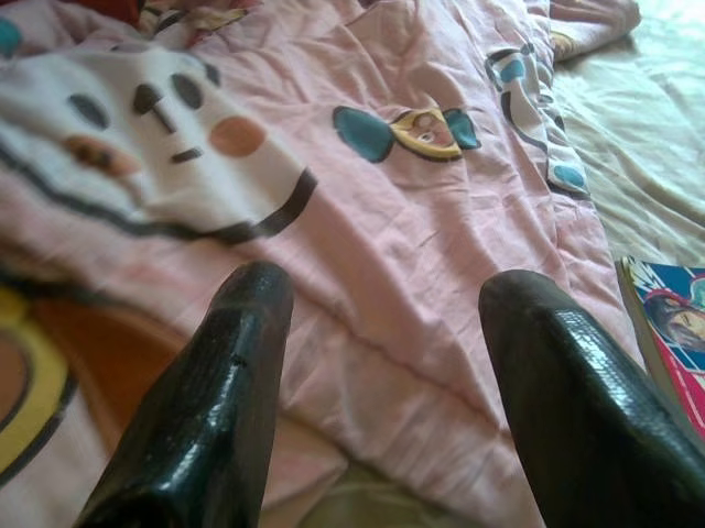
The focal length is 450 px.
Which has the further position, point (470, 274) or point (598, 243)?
point (598, 243)

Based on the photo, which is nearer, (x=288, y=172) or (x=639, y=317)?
(x=288, y=172)

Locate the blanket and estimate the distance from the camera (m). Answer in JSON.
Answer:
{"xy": [364, 220], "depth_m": 0.276}

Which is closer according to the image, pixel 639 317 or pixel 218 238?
pixel 218 238

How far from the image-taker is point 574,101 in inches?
21.54

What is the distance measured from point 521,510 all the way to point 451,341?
0.312ft

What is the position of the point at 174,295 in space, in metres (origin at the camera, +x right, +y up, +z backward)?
(-0.076, -0.014, -0.191)

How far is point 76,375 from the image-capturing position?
16.9 cm

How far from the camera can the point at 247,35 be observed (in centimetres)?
46.6

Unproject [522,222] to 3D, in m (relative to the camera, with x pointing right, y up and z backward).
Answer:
(0.136, 0.031, -0.349)

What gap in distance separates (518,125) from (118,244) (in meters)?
0.373

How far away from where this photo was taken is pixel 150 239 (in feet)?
0.647

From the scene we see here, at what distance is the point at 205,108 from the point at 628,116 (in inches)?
21.02

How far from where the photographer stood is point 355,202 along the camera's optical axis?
0.924ft

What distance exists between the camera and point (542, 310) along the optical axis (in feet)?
0.249

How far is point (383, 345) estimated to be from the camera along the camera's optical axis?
9.64 inches

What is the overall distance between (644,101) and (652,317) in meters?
0.402

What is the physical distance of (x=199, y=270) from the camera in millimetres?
203
